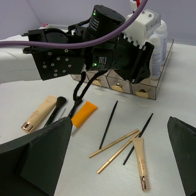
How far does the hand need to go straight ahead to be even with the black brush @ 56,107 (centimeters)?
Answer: 23.8 cm
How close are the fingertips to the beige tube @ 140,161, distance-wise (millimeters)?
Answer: 279 mm
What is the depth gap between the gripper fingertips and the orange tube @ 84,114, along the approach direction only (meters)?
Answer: 0.202 m
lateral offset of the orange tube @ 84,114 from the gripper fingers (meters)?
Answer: 0.106 m left
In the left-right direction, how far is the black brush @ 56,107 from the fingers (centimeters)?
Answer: 20.5 cm left
